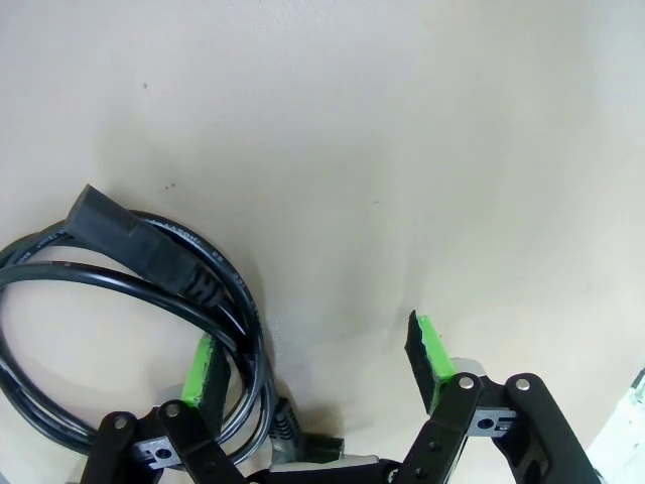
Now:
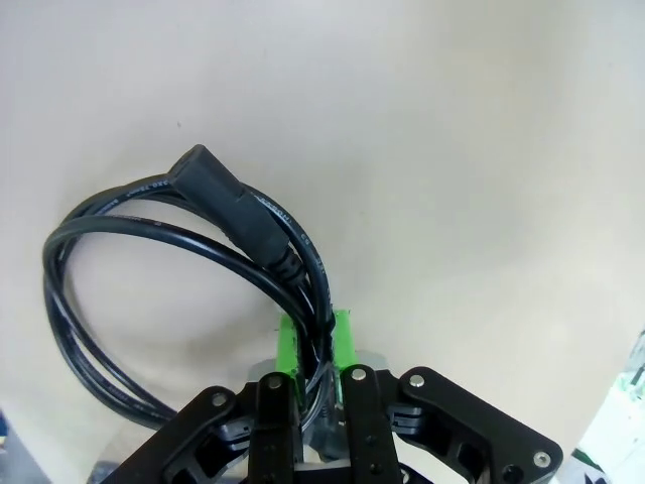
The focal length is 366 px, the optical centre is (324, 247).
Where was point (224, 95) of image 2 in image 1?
[205, 47]
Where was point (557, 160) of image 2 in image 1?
[597, 149]
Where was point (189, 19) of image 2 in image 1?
out of view
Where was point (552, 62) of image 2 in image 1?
[594, 37]
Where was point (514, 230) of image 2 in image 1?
[550, 227]
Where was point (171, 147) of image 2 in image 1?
[136, 115]
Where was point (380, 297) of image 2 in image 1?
[395, 307]
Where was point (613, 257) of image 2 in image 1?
[640, 259]
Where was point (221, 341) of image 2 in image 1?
hidden
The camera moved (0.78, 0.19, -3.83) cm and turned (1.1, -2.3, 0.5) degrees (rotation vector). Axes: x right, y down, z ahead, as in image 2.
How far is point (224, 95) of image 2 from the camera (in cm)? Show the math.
Match in image 1: (205, 47)
Lens distortion: too large to triangulate
Estimated depth ≈ 14.5 cm
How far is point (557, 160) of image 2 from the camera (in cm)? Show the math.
Match in image 1: (597, 149)
Lens distortion: too large to triangulate
Estimated depth ≈ 17.4 cm
